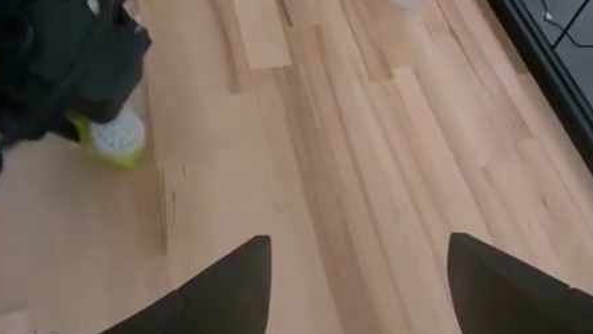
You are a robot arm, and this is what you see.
pixel (255, 35) depth = 43.6cm.
pixel (572, 115) behind pixel (56, 155) (depth) = 5.5cm.
range to pixel (591, 40) = 176.6cm.
pixel (406, 108) observed depth = 40.8cm.
measured depth of pixel (108, 157) = 33.0cm.
pixel (382, 174) camera range = 37.0cm.
